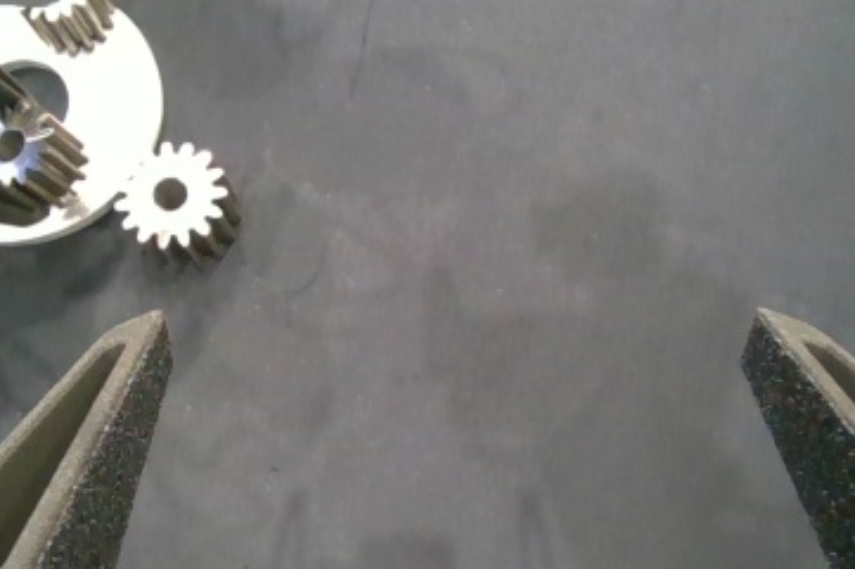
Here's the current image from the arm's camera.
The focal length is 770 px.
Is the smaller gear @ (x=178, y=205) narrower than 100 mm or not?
Yep

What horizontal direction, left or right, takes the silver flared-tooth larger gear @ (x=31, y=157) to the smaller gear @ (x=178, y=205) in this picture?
right

